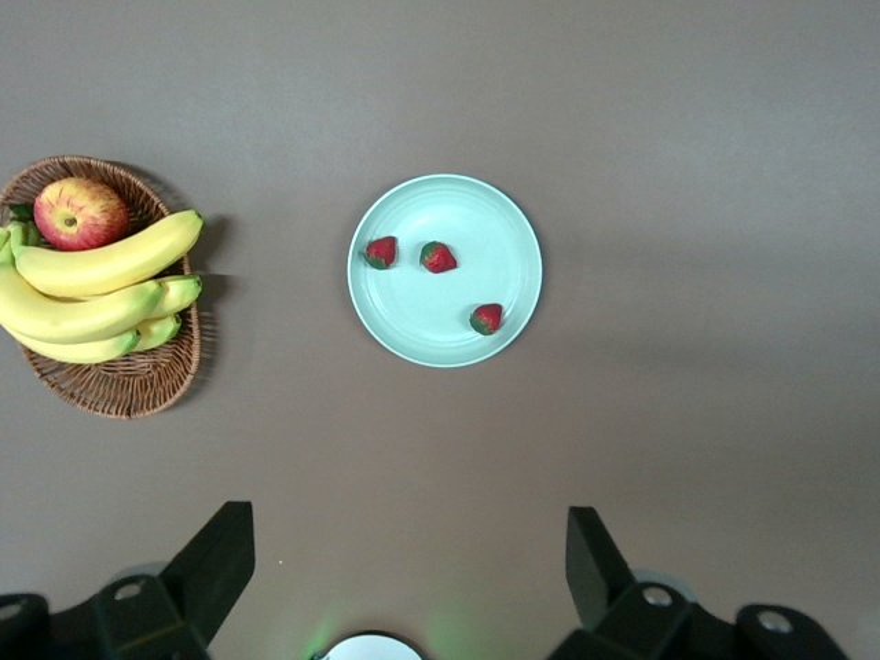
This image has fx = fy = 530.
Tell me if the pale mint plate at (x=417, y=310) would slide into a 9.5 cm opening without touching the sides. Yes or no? no
